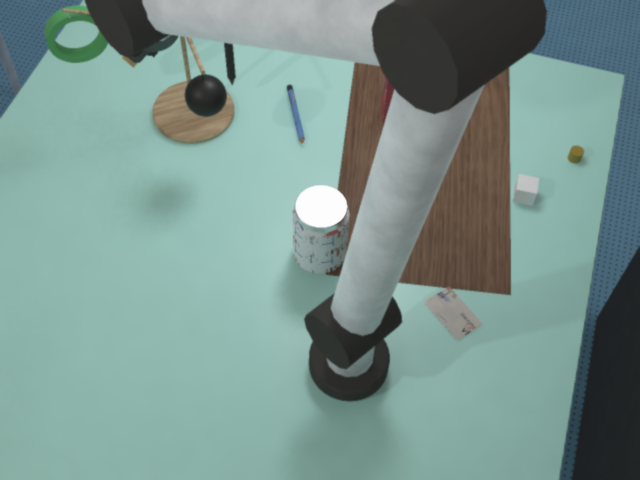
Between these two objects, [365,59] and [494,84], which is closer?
[365,59]

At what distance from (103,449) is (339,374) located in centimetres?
36.3

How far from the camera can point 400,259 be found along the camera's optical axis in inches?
38.70

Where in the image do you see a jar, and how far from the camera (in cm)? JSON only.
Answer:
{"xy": [320, 229], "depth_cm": 132.7}

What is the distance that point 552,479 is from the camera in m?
1.25

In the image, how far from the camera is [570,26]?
3.09m

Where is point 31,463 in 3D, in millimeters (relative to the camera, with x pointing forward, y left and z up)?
(1247, 417, -323)

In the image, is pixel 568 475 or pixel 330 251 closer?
pixel 330 251

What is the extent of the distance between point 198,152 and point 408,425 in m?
0.63

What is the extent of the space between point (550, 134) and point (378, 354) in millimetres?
587

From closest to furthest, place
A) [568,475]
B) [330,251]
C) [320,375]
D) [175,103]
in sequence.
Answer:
[320,375], [330,251], [175,103], [568,475]

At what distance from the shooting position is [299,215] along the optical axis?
133.5cm

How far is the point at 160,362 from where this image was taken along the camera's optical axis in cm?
134.0

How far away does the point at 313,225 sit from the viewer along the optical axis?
132.5 centimetres

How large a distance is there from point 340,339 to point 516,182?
53.9 cm

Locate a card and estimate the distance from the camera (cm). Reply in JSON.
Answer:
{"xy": [453, 313], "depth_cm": 139.6}

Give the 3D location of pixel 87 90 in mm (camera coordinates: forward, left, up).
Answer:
(1654, 446, 287)

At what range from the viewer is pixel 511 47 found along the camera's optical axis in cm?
67.0

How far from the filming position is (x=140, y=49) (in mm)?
914
